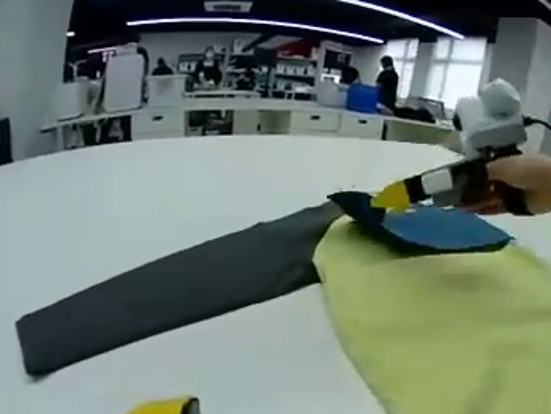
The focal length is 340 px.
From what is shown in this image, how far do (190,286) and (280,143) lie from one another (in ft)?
2.489

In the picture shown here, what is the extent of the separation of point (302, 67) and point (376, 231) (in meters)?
6.423

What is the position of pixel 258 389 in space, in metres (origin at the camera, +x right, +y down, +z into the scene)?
(-0.018, 0.121, 0.203)

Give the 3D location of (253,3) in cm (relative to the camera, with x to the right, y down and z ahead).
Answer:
(-72.3, -394.9, 567.5)

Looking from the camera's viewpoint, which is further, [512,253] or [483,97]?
[512,253]

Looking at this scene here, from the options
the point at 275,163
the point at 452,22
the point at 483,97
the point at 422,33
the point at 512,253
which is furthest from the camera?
the point at 422,33

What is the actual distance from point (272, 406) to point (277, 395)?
1.1 centimetres

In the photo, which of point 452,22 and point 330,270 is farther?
point 452,22

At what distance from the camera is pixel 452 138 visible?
2.814m

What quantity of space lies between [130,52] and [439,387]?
252.4 centimetres

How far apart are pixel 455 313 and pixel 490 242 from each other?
7.64 inches

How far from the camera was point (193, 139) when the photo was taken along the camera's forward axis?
103.0cm

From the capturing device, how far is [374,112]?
2710 millimetres

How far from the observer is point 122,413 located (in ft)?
0.579

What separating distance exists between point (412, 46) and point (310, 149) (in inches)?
269.93

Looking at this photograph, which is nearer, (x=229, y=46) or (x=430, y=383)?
(x=430, y=383)

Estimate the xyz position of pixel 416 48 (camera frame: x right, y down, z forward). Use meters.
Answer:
(2.755, -3.600, 6.252)

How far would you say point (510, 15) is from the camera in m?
3.539

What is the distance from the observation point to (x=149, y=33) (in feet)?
19.155

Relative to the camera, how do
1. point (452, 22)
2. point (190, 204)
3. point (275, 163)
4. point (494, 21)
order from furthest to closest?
point (452, 22)
point (494, 21)
point (275, 163)
point (190, 204)

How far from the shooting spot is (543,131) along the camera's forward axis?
11.687 feet

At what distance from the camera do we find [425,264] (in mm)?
355

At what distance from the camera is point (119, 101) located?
209.1 cm
